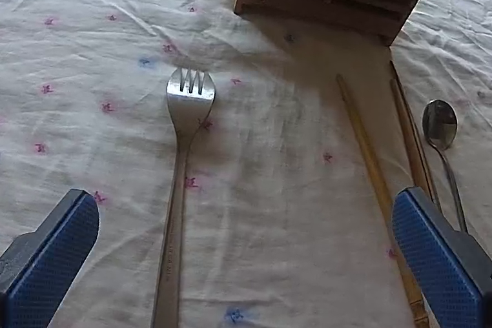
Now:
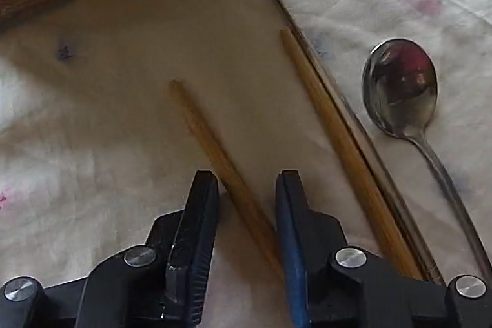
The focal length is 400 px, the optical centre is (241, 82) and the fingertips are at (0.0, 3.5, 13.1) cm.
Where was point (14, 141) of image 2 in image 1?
[252, 60]
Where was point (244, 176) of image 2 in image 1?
[364, 126]
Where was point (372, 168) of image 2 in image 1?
[419, 149]
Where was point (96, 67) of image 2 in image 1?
[304, 51]
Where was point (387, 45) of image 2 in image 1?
[439, 101]
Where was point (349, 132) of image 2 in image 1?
[412, 131]
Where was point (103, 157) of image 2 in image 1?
[299, 88]
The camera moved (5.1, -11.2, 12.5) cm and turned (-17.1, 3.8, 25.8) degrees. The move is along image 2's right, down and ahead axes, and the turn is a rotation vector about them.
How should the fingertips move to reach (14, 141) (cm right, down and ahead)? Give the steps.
In image 1: (252, 60)
Lens distortion: large, but it mostly cancels out here
Corrected for the turn = (252, 60) rotated by (17.1, -3.8, -25.8) degrees = (187, -58)
Shift in y = -58 - 141 = -199 px
Pixels from centre = -58 - 82 = -140 px
Depth = (focal length × move down - pixels from centre × move ahead) / shift = (400 × (-11.2) - (-140) × 12.5) / (-199) = (-4480 - (-1750)) / (-199) = -2730 / (-199) = 13.7 cm
Right of the camera ≈ -8.9 cm
Down from the camera ≈ 2.3 cm
From the fingertips = (right, down, depth) - fingertips = (-8.9, 2.3, 13.7) - (0.0, 3.5, 13.1) = (-8.9, -1.2, 0.6) cm
Is that point where the fingertips would close? no
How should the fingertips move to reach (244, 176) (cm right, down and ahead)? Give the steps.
In image 1: (364, 126)
Lens distortion: small
Corrected for the turn = (364, 126) rotated by (17.1, -3.8, -25.8) degrees = (320, -44)
Shift in y = -44 - 176 = -220 px
Pixels from centre = -44 - 82 = -126 px
Depth = (focal length × move down - pixels from centre × move ahead) / shift = (400 × (-11.2) - (-126) × 12.5) / (-220) = (-4480 - (-1575)) / (-220) = -2905 / (-220) = 13.2 cm
Right of the camera = (x - centre x) × depth / focal length = (244 - 241) × 13.2 / 400 = 0.1 cm
Down from the camera = (y - centre y) × depth / focal length = (176 - 82) × 13.2 / 400 = 3.1 cm
From the fingertips = (right, down, depth) - fingertips = (0.1, 3.1, 13.2) - (0.0, 3.5, 13.1) = (0.1, -0.4, 0.1) cm
Is that point where the fingertips would close? yes
